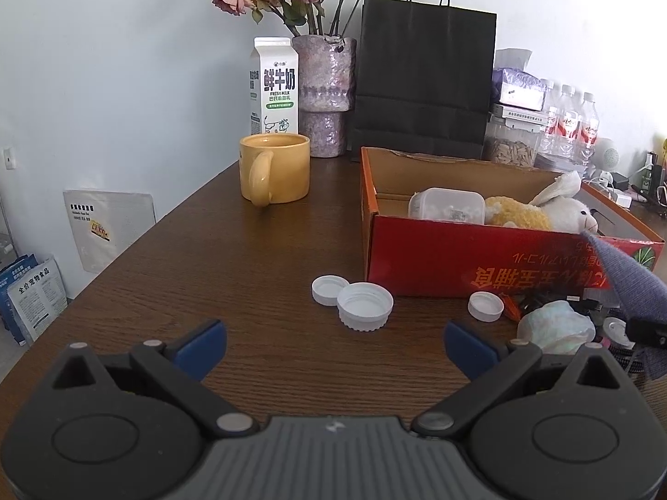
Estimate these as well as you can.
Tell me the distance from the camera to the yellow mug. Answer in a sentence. The yellow mug appears at a camera distance of 40.4 centimetres.
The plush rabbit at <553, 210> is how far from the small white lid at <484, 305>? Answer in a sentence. The vector from the small white lid at <484, 305> to the plush rabbit at <553, 210> has a length of 13.7 centimetres.
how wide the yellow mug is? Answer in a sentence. The real-world width of the yellow mug is close to 9.0 centimetres.
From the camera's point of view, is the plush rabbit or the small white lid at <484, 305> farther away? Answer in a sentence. Comparing how far the small white lid at <484, 305> and the plush rabbit are from the camera, the farther is the plush rabbit.
